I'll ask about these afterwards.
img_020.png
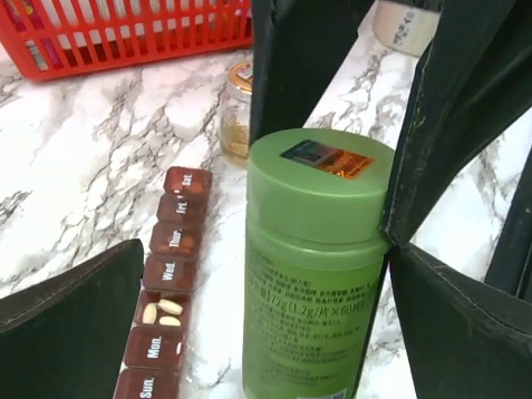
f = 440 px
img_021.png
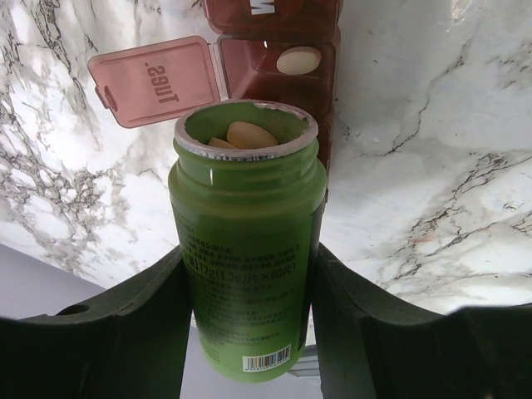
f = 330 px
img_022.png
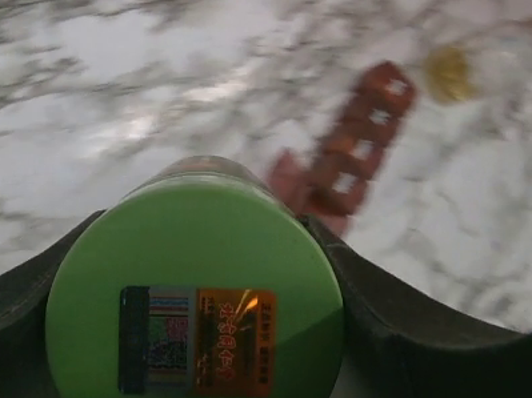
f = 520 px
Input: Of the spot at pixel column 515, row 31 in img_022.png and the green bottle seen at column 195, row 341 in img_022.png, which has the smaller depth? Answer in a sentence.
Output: When the spot at pixel column 515, row 31 in img_022.png and the green bottle seen at column 195, row 341 in img_022.png are compared by distance to the camera, the closer is the green bottle seen at column 195, row 341 in img_022.png.
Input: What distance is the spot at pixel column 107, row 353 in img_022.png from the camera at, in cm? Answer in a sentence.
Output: The camera's distance to the spot at pixel column 107, row 353 in img_022.png comes out to 8.6 centimeters.
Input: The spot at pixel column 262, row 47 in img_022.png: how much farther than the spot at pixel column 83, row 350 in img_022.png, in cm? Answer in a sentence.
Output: Relative to the spot at pixel column 83, row 350 in img_022.png, the spot at pixel column 262, row 47 in img_022.png is further back by 26.4 centimeters.
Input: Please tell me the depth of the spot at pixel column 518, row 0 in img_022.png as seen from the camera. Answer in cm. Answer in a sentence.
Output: Relative to the camera, the spot at pixel column 518, row 0 in img_022.png sits at a depth of 49.0 centimeters.
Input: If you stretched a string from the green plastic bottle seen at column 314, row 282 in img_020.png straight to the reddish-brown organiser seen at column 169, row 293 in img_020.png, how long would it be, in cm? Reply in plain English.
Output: Straight-line distance, the green plastic bottle seen at column 314, row 282 in img_020.png to the reddish-brown organiser seen at column 169, row 293 in img_020.png: 22.2 centimeters.
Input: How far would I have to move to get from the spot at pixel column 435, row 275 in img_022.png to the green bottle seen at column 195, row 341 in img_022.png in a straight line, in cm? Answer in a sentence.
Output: The distance from the spot at pixel column 435, row 275 in img_022.png to the green bottle seen at column 195, row 341 in img_022.png is 35.7 centimeters.
